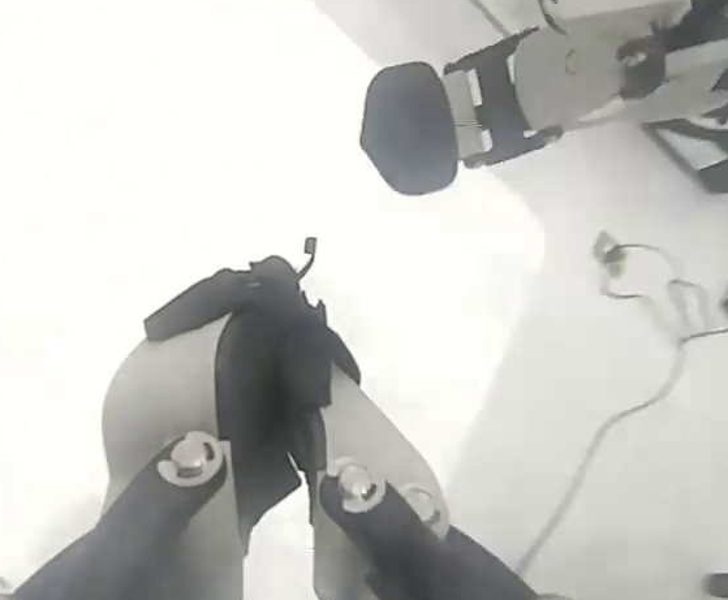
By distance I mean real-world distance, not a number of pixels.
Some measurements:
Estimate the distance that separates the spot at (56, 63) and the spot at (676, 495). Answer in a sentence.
In the real scene, the spot at (56, 63) and the spot at (676, 495) are separated by 173.8cm, point to point.
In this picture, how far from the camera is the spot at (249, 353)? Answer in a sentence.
The estimated depth of the spot at (249, 353) from the camera is 11.9cm.
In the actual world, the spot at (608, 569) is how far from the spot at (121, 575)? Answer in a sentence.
From the spot at (608, 569) to the spot at (121, 575) it is 157.1cm.
